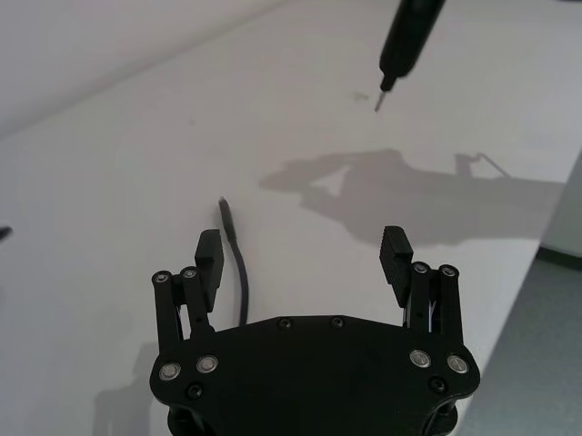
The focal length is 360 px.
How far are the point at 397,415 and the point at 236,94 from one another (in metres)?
0.462

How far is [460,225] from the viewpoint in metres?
0.281

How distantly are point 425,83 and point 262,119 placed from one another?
20.8 cm

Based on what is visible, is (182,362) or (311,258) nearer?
(182,362)

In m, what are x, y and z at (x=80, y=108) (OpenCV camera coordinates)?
(-0.296, -0.157, 0.500)

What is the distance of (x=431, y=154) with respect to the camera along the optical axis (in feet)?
1.129

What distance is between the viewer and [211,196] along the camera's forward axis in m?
0.343

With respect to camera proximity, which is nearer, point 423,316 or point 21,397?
point 423,316

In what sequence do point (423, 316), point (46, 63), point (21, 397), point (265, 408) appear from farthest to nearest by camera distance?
point (46, 63)
point (21, 397)
point (423, 316)
point (265, 408)

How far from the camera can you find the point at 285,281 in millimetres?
268

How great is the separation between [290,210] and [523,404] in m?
0.905

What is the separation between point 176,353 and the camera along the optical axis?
0.107 m

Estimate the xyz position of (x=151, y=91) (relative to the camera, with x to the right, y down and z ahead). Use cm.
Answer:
(-20.1, -18.6, 51.6)

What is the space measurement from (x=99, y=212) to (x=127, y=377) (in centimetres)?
17.4

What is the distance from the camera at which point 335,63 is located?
0.519 meters

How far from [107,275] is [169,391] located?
223 millimetres

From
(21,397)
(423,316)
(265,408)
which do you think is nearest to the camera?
(265,408)

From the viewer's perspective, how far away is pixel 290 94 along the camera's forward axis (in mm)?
469

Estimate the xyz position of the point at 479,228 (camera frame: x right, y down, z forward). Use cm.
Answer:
(14.7, 0.7, 27.6)

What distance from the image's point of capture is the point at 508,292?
0.237 m

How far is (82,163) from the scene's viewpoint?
402 millimetres

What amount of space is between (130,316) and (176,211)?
0.357ft

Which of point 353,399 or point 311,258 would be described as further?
point 311,258
